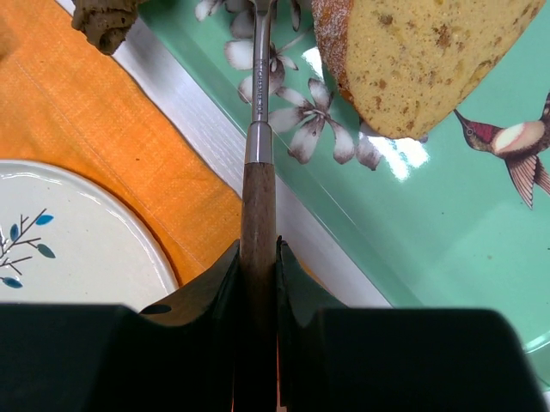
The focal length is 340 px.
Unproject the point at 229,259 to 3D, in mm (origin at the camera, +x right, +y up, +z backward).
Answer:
(-16, -17, -118)

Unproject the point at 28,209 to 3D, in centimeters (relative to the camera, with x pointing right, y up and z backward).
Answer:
(-15.4, 0.1, -20.8)

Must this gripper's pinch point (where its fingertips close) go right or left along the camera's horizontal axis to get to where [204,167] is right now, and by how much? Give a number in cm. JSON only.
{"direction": "left", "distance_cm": 3.4}

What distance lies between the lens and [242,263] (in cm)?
11.0

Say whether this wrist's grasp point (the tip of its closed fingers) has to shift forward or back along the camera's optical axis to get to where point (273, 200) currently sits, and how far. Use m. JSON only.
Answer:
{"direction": "back", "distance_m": 0.035}

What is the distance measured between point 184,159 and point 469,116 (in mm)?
151

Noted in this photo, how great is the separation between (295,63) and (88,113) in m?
0.121

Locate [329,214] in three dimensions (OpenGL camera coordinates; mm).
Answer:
(30, -2, -189)

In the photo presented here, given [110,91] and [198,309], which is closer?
[198,309]

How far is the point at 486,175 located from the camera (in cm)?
17.2

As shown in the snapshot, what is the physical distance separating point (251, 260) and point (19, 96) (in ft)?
0.623

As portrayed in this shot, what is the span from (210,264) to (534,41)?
0.654 feet

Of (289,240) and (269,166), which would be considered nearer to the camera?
(269,166)

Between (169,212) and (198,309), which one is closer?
(198,309)

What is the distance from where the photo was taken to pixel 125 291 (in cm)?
21.1

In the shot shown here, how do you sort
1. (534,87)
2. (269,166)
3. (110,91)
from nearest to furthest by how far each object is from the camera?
1. (269,166)
2. (534,87)
3. (110,91)

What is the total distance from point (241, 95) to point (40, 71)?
0.119 meters

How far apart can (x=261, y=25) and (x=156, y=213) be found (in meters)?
0.119

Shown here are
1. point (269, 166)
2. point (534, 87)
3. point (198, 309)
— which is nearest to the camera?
point (198, 309)

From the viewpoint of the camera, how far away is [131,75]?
188mm

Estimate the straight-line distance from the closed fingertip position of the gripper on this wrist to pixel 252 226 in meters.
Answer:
0.041

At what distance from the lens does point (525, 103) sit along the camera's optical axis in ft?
0.533

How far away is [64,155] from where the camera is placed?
7.89 inches

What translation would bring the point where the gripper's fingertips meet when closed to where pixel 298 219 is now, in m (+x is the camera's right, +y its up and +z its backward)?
(0.020, 0.012, -0.044)

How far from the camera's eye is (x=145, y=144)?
190 mm

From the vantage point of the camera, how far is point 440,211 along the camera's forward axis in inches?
7.06

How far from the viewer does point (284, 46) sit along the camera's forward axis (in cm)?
17.4
